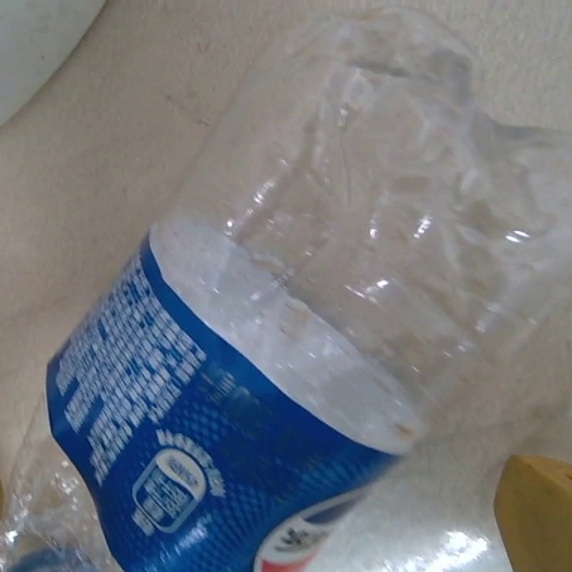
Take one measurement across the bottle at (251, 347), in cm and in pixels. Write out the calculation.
Actual span ≈ 5.0 cm
Edge pixels: (140, 250), (389, 466)
Span in the image = √((389 − 140)² + (466 − 250)²) = 330 px
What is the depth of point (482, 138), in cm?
9.9
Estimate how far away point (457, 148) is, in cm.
10.0
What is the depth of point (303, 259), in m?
0.11
